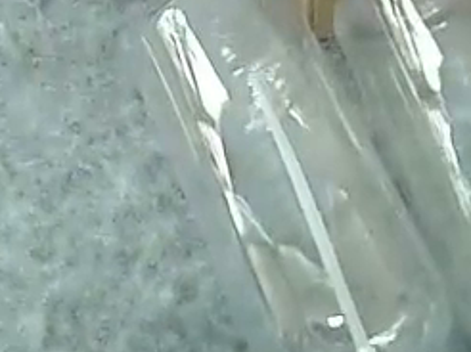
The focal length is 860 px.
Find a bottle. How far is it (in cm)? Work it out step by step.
Pixel: (316, 251)
Edges: (204, 238), (371, 154)
Size in the image = sqrt((371 - 204)^2 + (238 - 154)^2) = 187 px
Real size: about 4.2 cm
Distance = focal length * real size / size in the image = 860 * 4.2 / 187 = 19.3 cm
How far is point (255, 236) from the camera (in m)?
0.195
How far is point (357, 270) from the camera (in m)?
0.187
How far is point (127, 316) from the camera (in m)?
0.197
